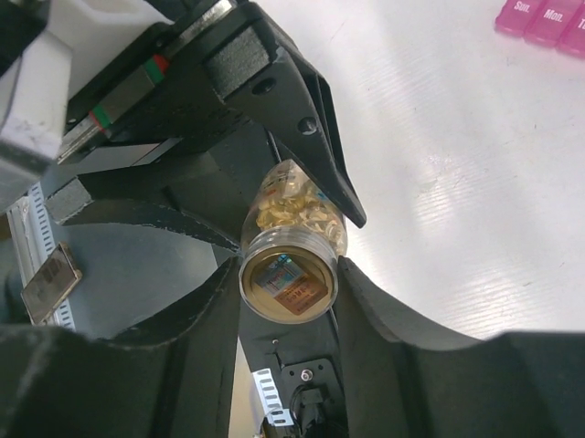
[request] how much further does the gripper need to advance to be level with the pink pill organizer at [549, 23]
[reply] 24.8cm
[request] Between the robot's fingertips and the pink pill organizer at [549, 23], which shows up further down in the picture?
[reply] The robot's fingertips
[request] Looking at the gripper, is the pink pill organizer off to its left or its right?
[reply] Right
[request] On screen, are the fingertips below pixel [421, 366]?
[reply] No
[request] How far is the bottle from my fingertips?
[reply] 1.5cm
